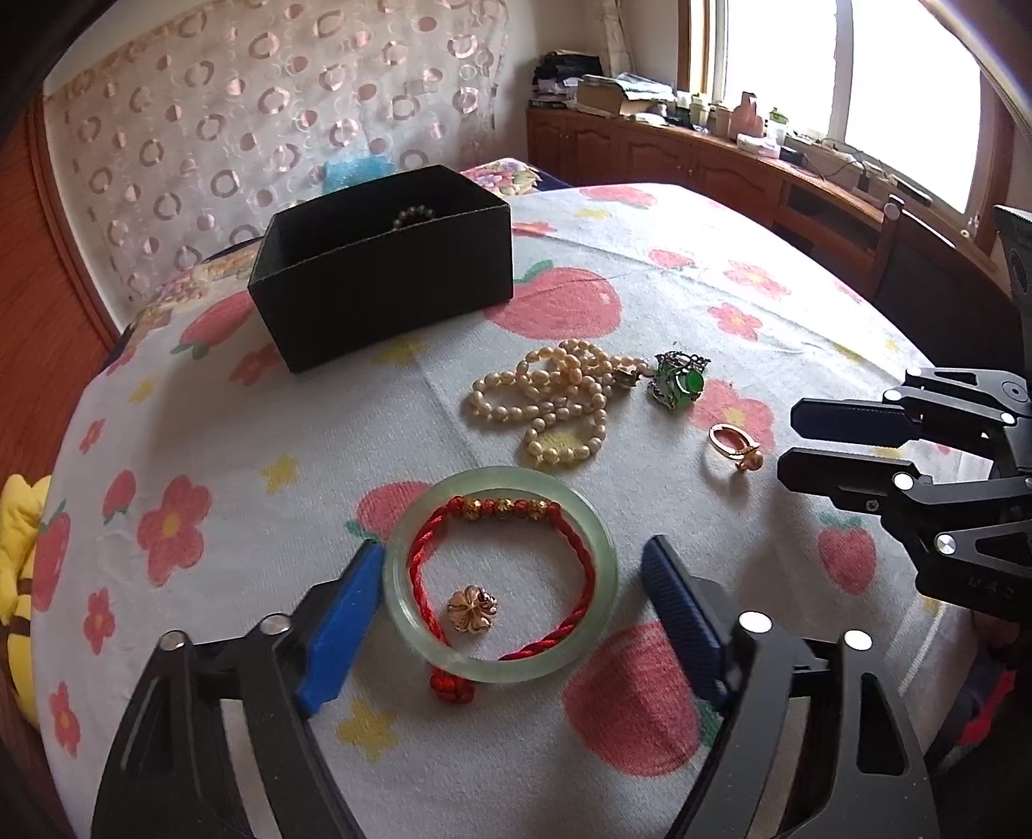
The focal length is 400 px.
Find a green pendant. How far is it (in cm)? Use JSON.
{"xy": [681, 381], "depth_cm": 16.0}
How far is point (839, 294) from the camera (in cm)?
23.4
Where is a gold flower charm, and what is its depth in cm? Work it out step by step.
Location: (473, 607)
Opposite edges: (447, 602), (495, 618)
Span in pixels = √((495 − 447)² + (618 − 602)²) = 51 px
True span ≈ 1.5 cm
Depth = focal length × true span ÷ span in pixels = 400 × 1.5 ÷ 51 = 11.8 cm
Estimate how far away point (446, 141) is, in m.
1.61
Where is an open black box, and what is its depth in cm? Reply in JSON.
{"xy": [387, 272], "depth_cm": 16.5}
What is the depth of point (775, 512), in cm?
12.7
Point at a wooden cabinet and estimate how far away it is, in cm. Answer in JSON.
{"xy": [710, 168], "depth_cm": 102.7}
